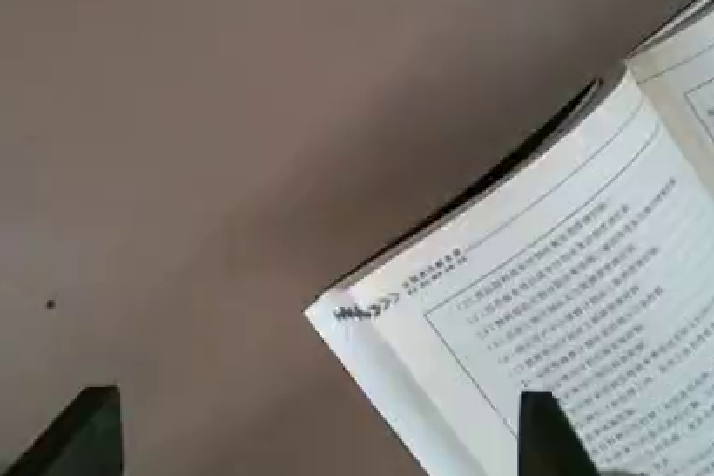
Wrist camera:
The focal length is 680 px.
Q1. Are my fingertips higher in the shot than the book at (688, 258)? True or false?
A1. false

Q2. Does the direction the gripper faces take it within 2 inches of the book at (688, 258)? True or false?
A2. false

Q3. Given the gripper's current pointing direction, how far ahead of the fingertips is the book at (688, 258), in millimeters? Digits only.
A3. 101

